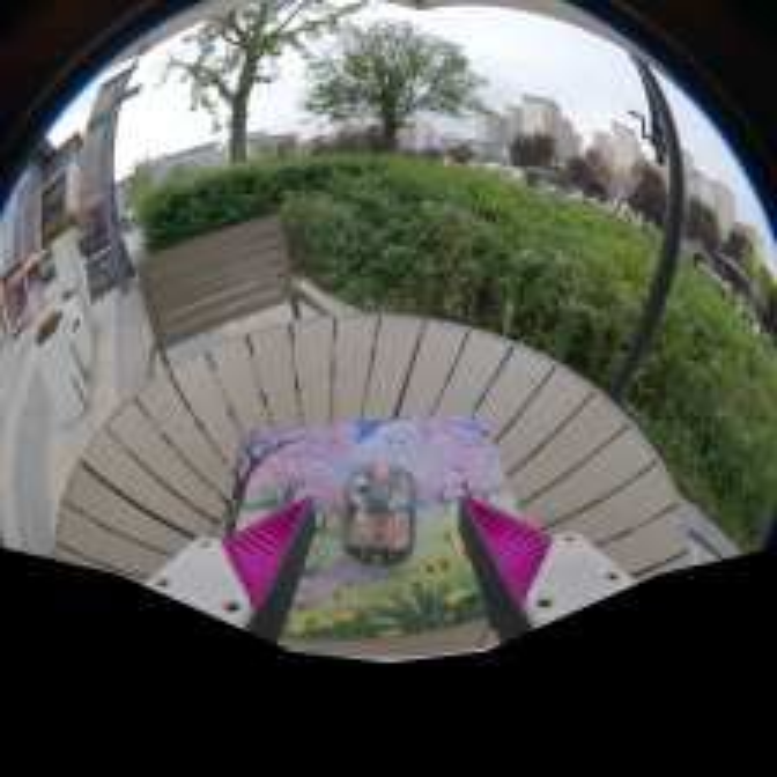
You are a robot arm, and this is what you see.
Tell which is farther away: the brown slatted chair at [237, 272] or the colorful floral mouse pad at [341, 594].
the brown slatted chair
